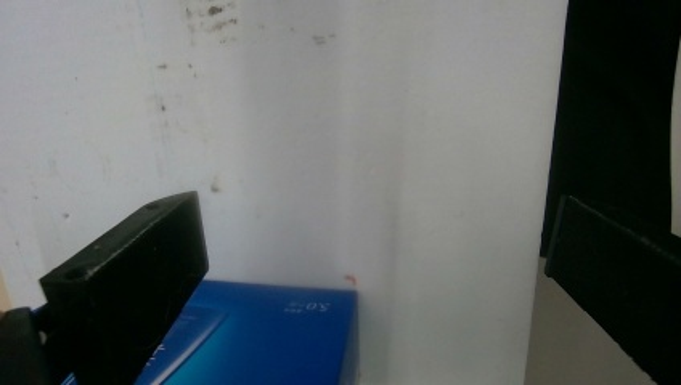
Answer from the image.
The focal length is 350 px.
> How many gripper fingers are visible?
Two.
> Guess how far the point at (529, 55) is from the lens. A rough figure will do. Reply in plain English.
Roughly 23 centimetres.
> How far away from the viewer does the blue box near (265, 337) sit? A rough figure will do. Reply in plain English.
About 24 centimetres.
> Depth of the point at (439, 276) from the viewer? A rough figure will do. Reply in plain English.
Somewhere near 28 centimetres.
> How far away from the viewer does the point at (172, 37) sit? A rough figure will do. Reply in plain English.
Its depth is about 26 centimetres.
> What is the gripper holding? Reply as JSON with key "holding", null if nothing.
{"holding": null}
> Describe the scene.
A large whitish surface with dark smudges and specks fills most of the view. A shiny blue box with pale printing sits at the bottom, partly behind the left of two black gripper fingers. A black strip runs down the right side.
